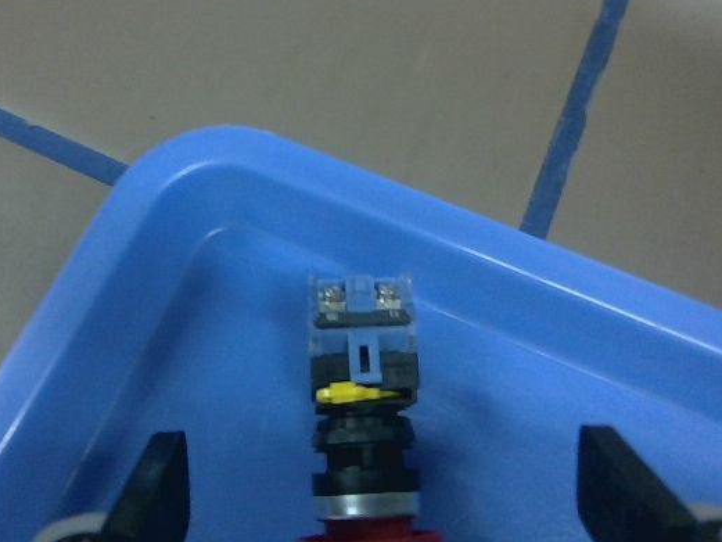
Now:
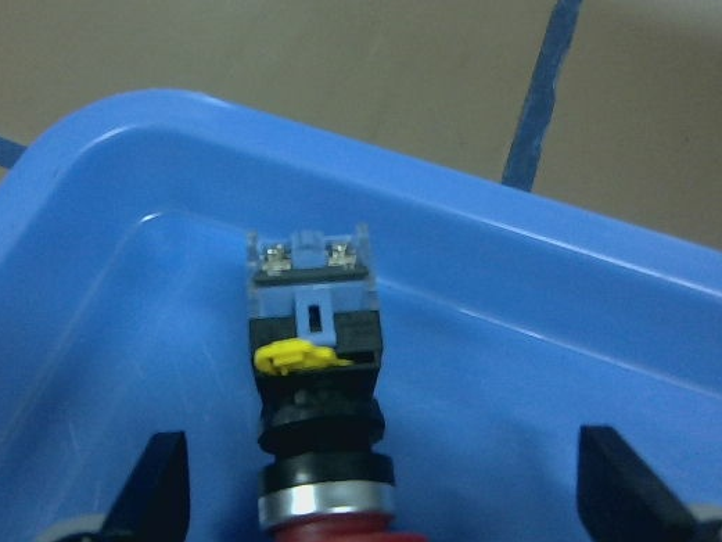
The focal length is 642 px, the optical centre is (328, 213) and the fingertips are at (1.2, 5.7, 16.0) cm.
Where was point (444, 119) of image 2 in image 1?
[480, 140]
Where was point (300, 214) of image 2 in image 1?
[351, 242]
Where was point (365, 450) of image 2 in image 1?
[399, 466]
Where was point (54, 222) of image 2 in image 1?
[142, 253]
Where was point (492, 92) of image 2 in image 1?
[527, 113]
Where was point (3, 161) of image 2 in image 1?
[83, 167]
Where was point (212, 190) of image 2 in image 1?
[274, 214]
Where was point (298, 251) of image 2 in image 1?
[351, 295]
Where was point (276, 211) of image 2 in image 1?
[330, 237]
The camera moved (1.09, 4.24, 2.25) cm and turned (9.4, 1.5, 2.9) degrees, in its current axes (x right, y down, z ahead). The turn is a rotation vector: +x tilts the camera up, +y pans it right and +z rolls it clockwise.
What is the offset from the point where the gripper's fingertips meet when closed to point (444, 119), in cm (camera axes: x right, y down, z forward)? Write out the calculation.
Same point in image 1: (480, 140)
Lens distortion: small
With the camera's turn undone = (480, 140) rotated by (-9.4, -1.5, -2.9) degrees = (460, 239)
Parallax in y = 239 − 119 = 120 px
Pixels from centre = 239 − 213 = 26 px
Depth = (focal length × move down − pixels from centre × move ahead) / parallax = (642 × 4.24 − 26 × 2.25) / 120 = (2722.08 − 58.5) / 120 = 2663.58 / 120 = 22.2 cm
Right of the camera = (x − centre x) × depth / focal length = (444 − 328) × 22.2 / 642 = 4.0 cm
Down from the camera = (y − centre y) × depth / focal length = (119 − 213) × 22.2 / 642 = -3.3 cm
Offset = (right, down, depth) − fingertips = (4.0, -3.3, 22.2) − (1.2, 5.7, 16.0) = (2.8, -9.0, 6.2) cm
Is that point where the fingertips would close? no
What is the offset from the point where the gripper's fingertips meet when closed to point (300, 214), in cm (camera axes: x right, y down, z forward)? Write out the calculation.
Same point in image 1: (351, 242)
Lens distortion: small
With the camera's turn undone = (351, 242) rotated by (-9.4, -1.5, -2.9) degrees = (339, 348)
Parallax in y = 348 − 214 = 134 px
Pixels from centre = 348 − 213 = 135 px
Depth = (focal length × move down − pixels from centre × move ahead) / parallax = (642 × 4.24 − 135 × 2.25) / 134 = (2722.08 − 303.75) / 134 = 2418.33 / 134 = 18.0 cm
Right of the camera = (x − centre x) × depth / focal length = (300 − 328) × 18.0 / 642 = -0.8 cm
Down from the camera = (y − centre y) × depth / focal length = (214 − 213) × 18.0 / 642 = 0.0 cm
Offset = (right, down, depth) − fingertips = (-0.8, 0.0, 18.0) − (1.2, 5.7, 16.0) = (-2.0, -5.7, 2.0) cm
Is that point where the fingertips would close? no
